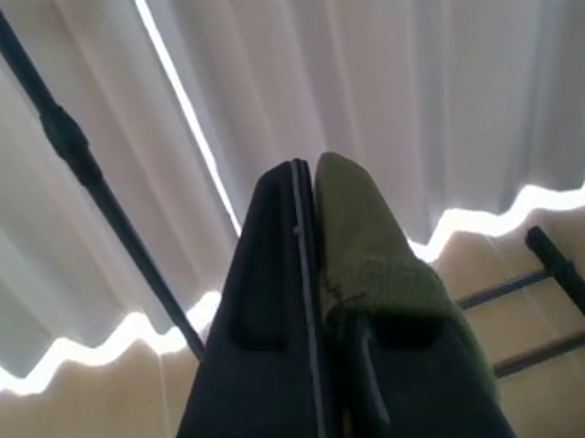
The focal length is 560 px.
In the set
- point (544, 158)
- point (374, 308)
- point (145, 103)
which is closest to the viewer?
point (374, 308)

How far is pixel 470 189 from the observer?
1218 millimetres

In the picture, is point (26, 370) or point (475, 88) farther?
point (26, 370)

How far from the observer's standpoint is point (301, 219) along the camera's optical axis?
102mm

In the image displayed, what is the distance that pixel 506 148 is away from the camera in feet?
3.744

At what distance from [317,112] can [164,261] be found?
1.510 ft

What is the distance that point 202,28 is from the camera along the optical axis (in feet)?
2.649

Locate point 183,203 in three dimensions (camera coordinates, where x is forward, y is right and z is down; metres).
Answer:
(1.055, -0.208, -0.032)

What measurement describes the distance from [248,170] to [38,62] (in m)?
0.400

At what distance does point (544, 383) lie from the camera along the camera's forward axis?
3.554ft

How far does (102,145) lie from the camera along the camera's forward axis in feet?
3.037

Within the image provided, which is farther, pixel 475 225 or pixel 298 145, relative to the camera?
pixel 475 225

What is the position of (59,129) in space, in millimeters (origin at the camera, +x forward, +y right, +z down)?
(522, -221, -86)

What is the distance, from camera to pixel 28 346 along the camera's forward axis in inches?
49.15

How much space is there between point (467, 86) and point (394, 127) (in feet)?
0.478

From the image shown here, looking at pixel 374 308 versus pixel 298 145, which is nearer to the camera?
pixel 374 308

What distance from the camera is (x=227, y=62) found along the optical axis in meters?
0.870

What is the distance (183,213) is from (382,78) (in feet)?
1.466

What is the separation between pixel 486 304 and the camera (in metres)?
1.197

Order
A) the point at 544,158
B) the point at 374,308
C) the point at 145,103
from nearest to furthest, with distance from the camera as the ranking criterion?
the point at 374,308 → the point at 145,103 → the point at 544,158

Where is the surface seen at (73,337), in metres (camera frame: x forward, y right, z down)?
(1.266, -0.499, 0.267)

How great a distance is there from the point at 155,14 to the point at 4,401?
39.56 inches

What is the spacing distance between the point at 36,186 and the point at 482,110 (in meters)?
0.807
